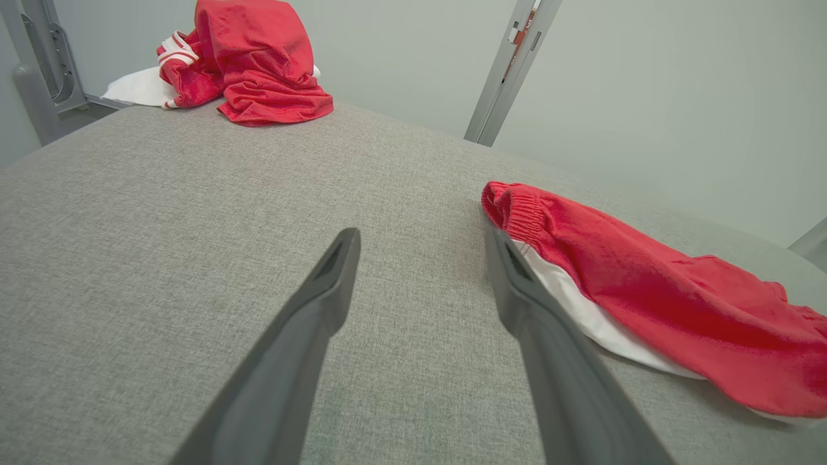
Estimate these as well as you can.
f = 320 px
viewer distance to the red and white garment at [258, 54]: 31 cm
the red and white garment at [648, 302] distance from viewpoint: 22 cm
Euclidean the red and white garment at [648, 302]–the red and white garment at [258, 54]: 40 cm
